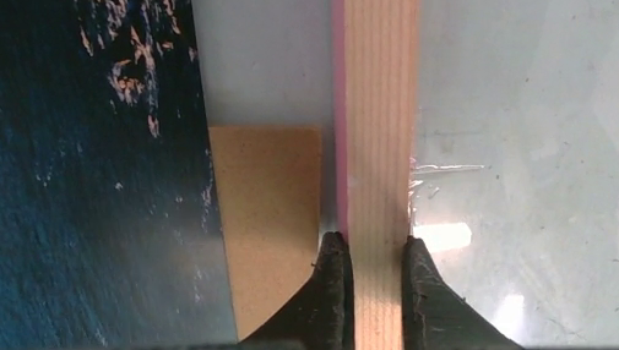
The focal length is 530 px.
How far does the camera sit from the surface at 113,152 in cm?
13.6
depth from camera for the frame rail at 381,113
Measure in cm.
12.6
Distance of the surface at 267,272 from the lens in cm?
15.5
What's the distance to the surface at 348,23 from the camera position in cm?
12.0
Depth of the surface at 226,145 from the viewer in cm?
13.8
How far off is the surface at 353,209 from whoever took this picture in cm?
13.1
Along the viewing direction, how far away is the surface at 141,78 in cm?
13.0
